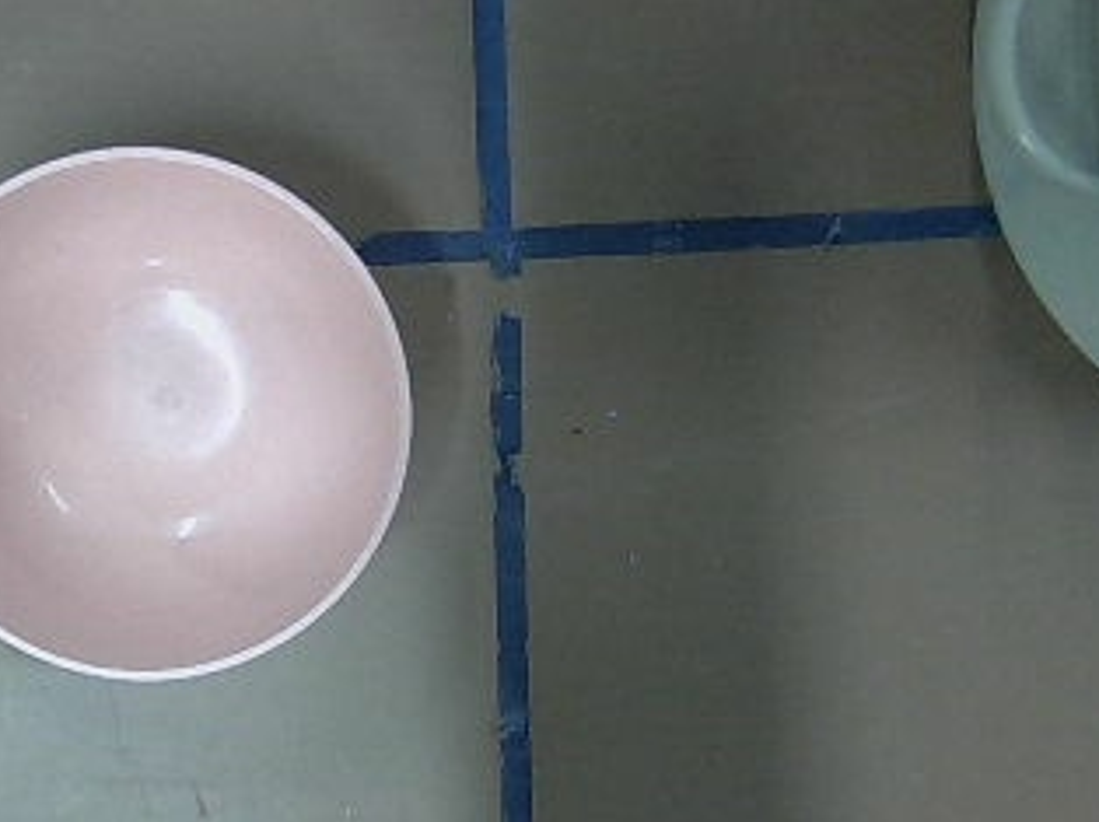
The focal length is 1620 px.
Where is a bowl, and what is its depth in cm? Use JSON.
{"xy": [141, 390], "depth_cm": 51.0}
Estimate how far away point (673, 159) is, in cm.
50.5
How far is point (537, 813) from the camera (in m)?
0.538
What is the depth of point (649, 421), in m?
0.518
